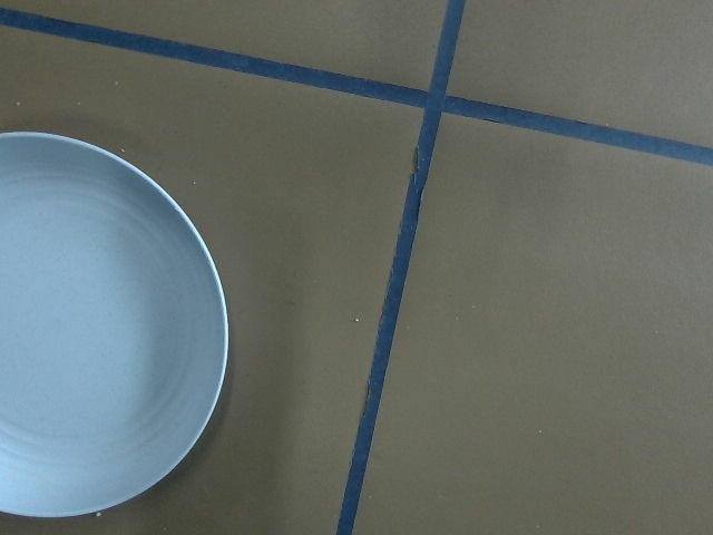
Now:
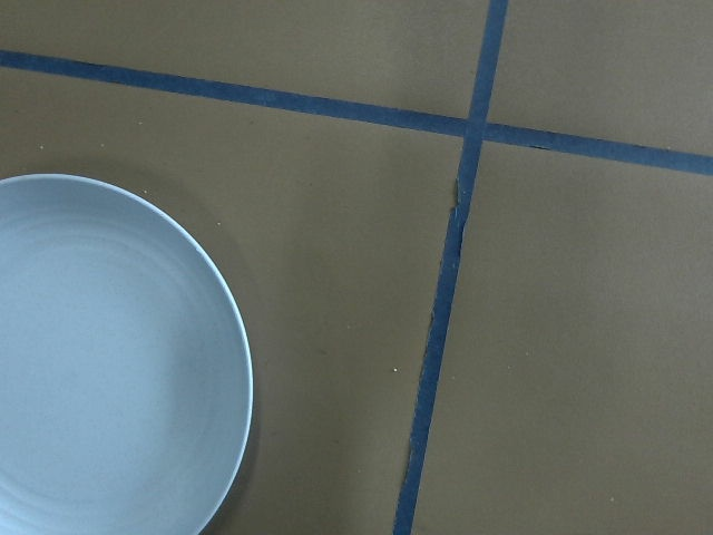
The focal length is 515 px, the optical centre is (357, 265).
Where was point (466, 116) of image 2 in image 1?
[427, 88]
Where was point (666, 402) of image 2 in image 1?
[591, 350]
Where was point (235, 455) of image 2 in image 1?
[212, 394]
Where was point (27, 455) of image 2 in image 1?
[15, 395]
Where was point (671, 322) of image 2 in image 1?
[599, 281]
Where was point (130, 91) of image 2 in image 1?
[106, 51]
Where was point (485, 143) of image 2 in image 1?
[443, 114]
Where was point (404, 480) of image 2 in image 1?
[363, 416]
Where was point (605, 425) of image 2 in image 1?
[538, 368]
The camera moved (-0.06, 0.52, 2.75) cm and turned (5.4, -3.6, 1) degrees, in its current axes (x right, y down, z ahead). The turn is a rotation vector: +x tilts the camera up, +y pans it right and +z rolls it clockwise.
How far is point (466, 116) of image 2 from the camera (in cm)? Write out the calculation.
Same point in image 1: (427, 88)
Lens distortion: small
With the camera's turn undone = (427, 88) rotated by (-5.4, 3.6, -1) degrees = (455, 138)
Parallax in y = 138 - 116 = 22 px
Pixels from centre = 138 - 265 = -127 px
Depth = (focal length * move down - pixels from centre * move ahead) / parallax = (515 * 0.52 - (-127) * 2.75) / 22 = (267.8 - (-349.25)) / 22 = 617.05 / 22 = 28.0 cm
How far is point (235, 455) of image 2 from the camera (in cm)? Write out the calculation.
Same point in image 1: (212, 394)
Lens distortion: small
With the camera's turn undone = (212, 394) rotated by (-5.4, 3.6, -1) degrees = (245, 447)
Parallax in x = 245 - 235 = 10 px
Pixels from centre = 245 - 357 = -112 px
Depth = (focal length * move right - pixels from centre * move ahead) / parallax = (515 * (-0.06) - (-112) * 2.75) / 10 = (-30.9 - (-308)) / 10 = 277.1 / 10 = 27.7 cm
